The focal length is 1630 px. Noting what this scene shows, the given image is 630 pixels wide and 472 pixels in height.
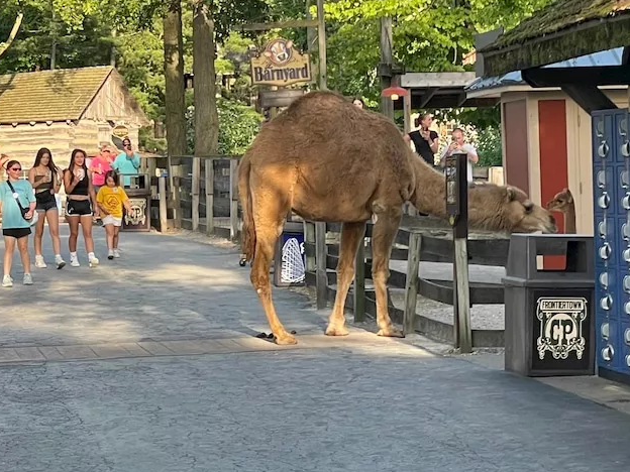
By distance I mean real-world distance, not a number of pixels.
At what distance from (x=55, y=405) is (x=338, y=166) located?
4921mm

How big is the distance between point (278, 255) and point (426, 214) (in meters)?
3.63

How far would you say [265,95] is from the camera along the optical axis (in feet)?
102

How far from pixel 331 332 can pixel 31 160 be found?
64670mm

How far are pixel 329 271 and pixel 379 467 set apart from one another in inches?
417

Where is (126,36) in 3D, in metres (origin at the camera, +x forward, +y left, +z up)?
(73.70, 8.46, 8.97)

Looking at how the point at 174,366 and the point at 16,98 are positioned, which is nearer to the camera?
the point at 174,366

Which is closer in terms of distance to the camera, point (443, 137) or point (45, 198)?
point (45, 198)

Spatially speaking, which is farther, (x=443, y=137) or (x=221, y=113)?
(x=221, y=113)

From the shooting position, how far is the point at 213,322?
17244 mm

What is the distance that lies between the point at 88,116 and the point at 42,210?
162ft

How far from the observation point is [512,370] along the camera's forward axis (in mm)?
12938

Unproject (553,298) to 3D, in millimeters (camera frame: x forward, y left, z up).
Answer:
(12723, -1865, -485)

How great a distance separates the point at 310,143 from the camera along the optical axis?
15658 millimetres

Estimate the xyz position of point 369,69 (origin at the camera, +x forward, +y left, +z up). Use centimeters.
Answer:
(4155, -138, 425)

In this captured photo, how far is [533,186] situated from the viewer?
97.2ft

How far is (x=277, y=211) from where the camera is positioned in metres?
15.8

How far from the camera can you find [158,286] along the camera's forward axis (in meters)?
21.4

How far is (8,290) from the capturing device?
68.9ft

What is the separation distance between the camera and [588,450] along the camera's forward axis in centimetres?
953

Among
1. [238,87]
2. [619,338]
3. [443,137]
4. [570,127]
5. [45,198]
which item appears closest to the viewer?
[619,338]

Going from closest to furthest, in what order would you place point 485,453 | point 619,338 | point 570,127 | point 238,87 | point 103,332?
point 485,453 < point 619,338 < point 103,332 < point 570,127 < point 238,87

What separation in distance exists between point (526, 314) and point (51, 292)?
30.9 ft
